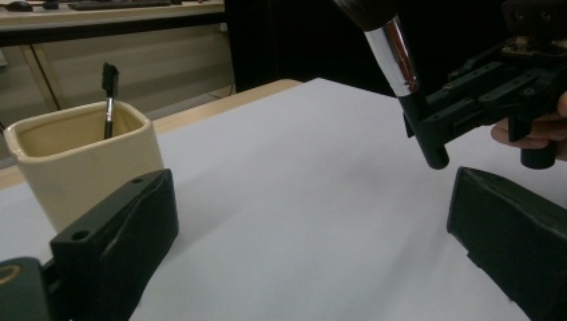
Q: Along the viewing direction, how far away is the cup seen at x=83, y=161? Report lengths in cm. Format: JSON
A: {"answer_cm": 18.3}
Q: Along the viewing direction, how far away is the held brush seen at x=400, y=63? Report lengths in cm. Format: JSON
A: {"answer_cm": 18.1}
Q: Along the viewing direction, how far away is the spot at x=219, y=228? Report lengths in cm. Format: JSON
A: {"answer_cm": 27.4}
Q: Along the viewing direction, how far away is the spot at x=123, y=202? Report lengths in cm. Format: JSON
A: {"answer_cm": 7.1}
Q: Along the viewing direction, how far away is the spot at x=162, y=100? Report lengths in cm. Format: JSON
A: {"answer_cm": 159.7}
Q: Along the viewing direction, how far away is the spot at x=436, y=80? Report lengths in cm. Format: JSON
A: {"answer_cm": 99.3}
